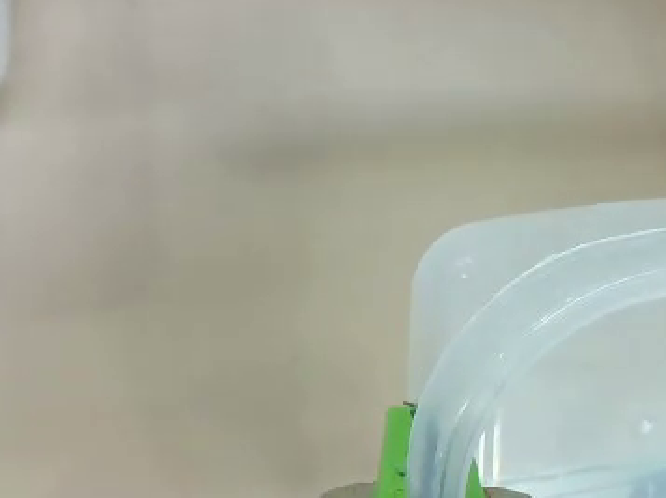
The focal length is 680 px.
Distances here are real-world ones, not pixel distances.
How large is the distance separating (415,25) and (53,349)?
297mm

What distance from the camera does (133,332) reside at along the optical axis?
1.331 ft

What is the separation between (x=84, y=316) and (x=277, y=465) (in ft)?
0.531

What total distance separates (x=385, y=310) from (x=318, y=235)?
0.065 meters

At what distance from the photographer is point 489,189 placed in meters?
0.411

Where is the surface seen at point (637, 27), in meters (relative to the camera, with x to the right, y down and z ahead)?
(0.195, -0.148, 0.395)

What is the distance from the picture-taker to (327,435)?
17.34 inches

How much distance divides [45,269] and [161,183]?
90 mm

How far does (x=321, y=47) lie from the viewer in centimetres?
37.7

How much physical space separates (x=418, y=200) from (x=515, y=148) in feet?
0.228

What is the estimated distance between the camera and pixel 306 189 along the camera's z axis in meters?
0.397

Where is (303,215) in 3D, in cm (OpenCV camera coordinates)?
(-1.8, -2.0, 40.1)

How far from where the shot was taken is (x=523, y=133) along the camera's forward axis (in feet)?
1.327

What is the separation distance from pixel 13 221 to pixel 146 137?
3.81 inches

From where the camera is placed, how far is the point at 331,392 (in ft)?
1.419

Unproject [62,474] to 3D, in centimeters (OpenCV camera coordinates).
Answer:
(-18.9, 15.2, 42.4)

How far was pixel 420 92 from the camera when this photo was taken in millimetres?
391

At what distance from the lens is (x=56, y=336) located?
1.312 ft
